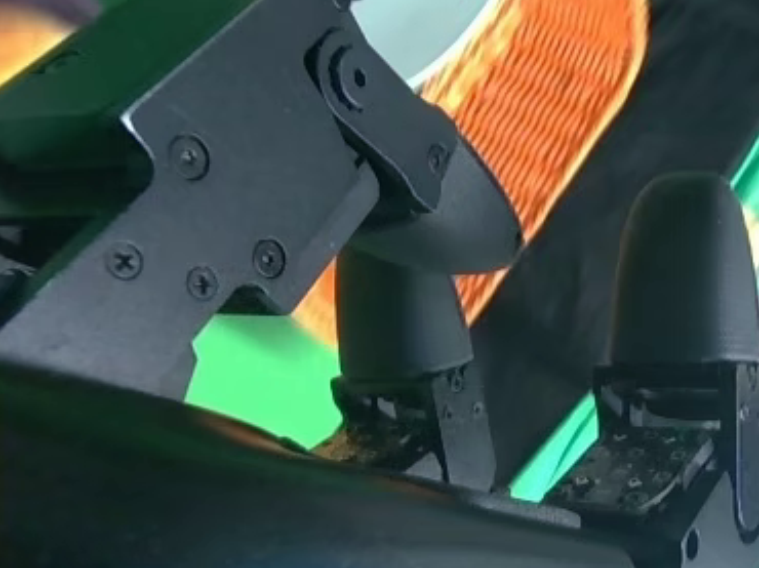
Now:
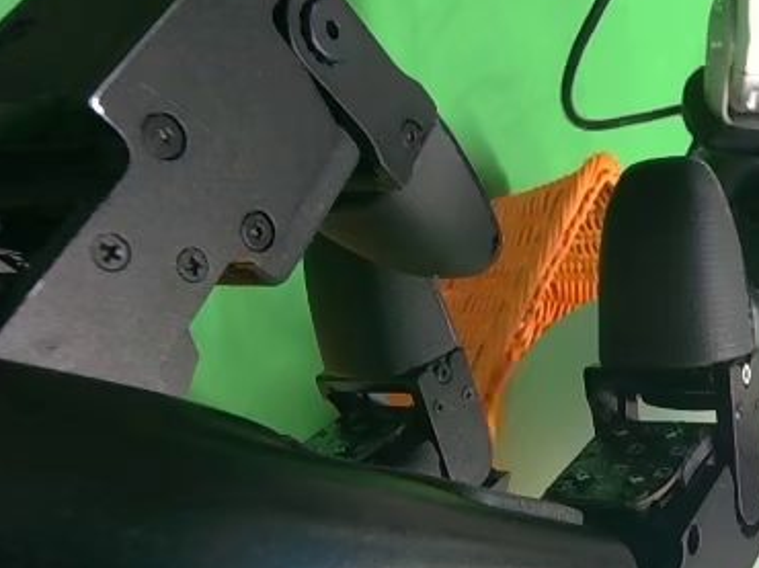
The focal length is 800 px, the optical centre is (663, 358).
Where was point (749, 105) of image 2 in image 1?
out of view
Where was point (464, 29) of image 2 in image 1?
out of view
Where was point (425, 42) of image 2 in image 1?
out of view
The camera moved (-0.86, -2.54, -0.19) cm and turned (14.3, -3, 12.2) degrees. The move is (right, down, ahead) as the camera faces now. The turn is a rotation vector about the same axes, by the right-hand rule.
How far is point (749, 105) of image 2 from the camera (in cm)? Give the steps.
Same point in image 1: out of view, so can't triangulate
Estimated depth ≈ 30.0 cm
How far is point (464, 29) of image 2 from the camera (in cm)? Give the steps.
Same point in image 1: out of view, so can't triangulate
Estimated depth ≈ 44.9 cm
